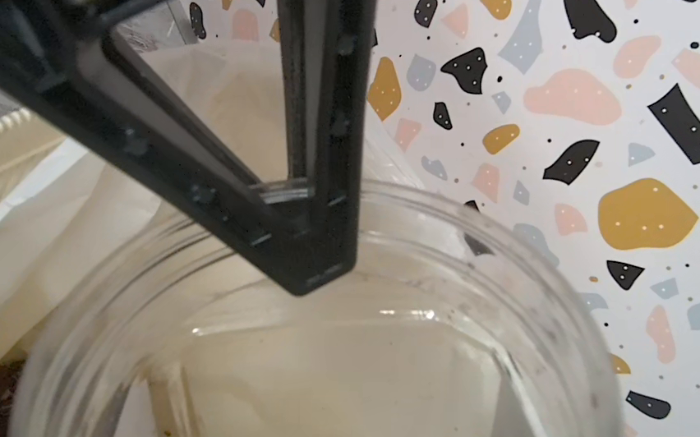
point (23, 54)-to-point (184, 202) depth gap: 2cm
point (651, 248) distance from viewpoint: 44cm
farther item, point (619, 108) vs point (133, 113): Point (619, 108)
point (319, 112) vs point (512, 80) closest: Point (319, 112)
point (184, 202) to point (23, 54) dist: 3cm
spatial distance point (512, 80) to point (619, 108): 9cm
